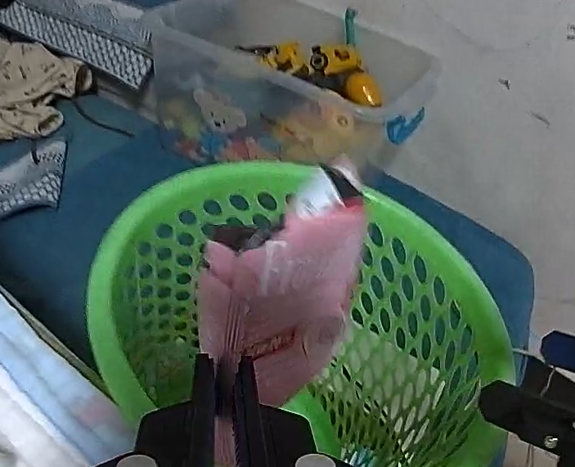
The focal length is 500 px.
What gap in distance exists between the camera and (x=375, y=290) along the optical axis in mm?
418

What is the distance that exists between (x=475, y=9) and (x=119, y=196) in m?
0.673

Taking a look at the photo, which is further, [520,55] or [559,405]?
[520,55]

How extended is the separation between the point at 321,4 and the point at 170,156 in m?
0.408

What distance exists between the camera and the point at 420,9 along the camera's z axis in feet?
2.631

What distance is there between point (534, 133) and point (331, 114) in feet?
1.288

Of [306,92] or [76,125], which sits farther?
[76,125]

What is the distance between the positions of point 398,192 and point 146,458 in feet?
2.965

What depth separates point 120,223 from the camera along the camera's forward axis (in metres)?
0.298

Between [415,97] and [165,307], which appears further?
[415,97]

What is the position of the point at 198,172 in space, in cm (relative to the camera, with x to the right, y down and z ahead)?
(-6.4, -4.4, 35.7)

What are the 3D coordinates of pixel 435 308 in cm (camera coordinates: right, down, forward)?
(11.6, 5.7, 37.6)

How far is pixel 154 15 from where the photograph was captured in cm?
74.9

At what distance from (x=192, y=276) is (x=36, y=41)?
87.9 centimetres

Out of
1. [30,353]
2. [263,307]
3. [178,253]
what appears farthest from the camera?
[178,253]

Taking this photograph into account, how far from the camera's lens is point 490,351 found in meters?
0.314

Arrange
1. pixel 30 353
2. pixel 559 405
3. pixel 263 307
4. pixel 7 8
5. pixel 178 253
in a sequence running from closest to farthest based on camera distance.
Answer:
pixel 263 307, pixel 559 405, pixel 30 353, pixel 178 253, pixel 7 8

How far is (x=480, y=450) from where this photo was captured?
24.6cm

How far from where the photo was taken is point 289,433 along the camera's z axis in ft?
0.305

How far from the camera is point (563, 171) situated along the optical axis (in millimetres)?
800

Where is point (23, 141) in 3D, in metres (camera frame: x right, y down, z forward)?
(-0.478, -0.173, 0.820)

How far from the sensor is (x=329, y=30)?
0.888 meters

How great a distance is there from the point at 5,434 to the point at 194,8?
0.829m
